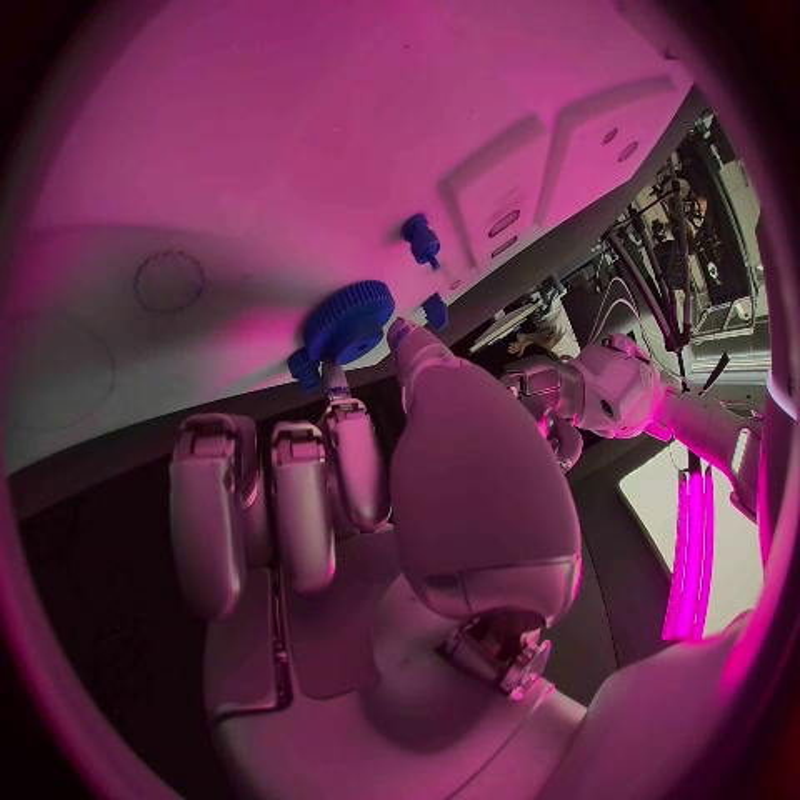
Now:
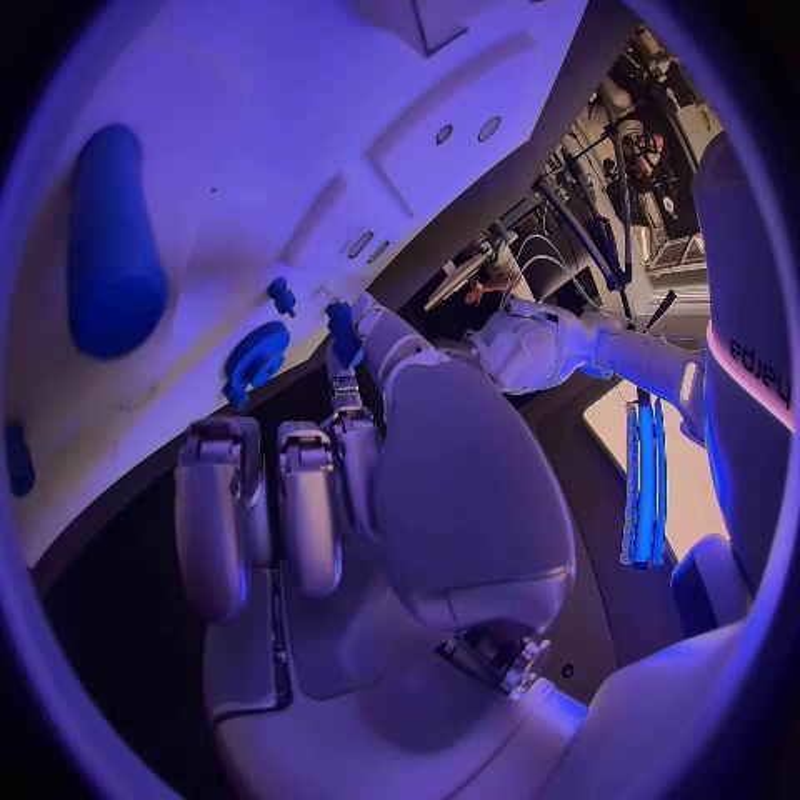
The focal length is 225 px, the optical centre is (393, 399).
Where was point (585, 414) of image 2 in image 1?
[621, 483]
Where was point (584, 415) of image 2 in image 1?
[619, 485]
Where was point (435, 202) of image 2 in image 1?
[556, 214]
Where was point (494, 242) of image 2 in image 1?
[545, 293]
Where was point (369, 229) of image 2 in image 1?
[514, 210]
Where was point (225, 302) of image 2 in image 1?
[358, 202]
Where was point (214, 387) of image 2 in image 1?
[279, 351]
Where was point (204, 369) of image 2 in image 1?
[280, 310]
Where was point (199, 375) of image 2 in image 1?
[270, 318]
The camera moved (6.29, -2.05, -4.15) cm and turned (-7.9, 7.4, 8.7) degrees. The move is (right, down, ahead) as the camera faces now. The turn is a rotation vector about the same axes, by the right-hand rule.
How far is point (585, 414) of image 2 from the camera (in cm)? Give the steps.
Same point in image 1: (621, 483)
Lens distortion: too large to triangulate
Depth by eye: about 177.6 cm
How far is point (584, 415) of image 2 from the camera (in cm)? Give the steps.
Same point in image 1: (619, 485)
Lens distortion: too large to triangulate
Depth by eye: about 177.6 cm
